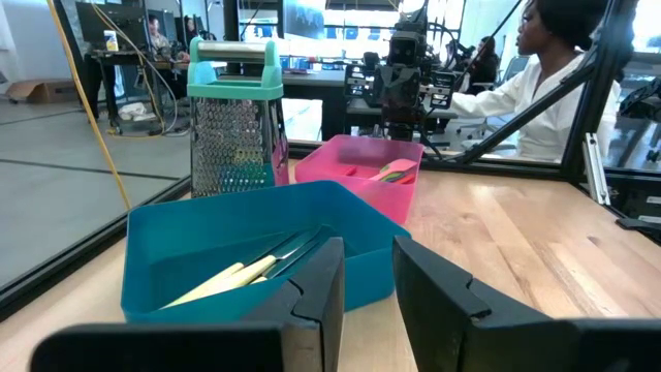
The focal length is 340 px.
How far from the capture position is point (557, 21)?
2.672 feet

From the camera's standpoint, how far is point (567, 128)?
2.442ft

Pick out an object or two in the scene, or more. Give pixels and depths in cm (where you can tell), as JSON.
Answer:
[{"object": "person", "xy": [537, 71]}, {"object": "blue tray", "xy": [207, 233], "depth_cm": 40.9}]

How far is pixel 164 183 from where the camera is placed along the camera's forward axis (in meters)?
2.68

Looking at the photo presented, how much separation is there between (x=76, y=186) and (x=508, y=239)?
3079 millimetres

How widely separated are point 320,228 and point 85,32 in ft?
14.89

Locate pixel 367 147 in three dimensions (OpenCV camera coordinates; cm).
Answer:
(7.4, -9.2, 72.9)

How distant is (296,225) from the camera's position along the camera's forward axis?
0.46 metres

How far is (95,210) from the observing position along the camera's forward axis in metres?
2.24

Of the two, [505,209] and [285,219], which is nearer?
[285,219]

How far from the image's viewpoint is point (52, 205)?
2.27 metres

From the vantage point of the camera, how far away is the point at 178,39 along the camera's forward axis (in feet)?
14.18

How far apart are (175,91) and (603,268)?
467.3cm

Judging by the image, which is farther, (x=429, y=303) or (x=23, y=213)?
(x=23, y=213)

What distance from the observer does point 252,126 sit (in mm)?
427

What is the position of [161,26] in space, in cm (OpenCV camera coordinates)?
(-214.0, -203.5, 413.5)

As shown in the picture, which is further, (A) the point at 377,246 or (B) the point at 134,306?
(A) the point at 377,246

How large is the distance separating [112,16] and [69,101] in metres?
2.12
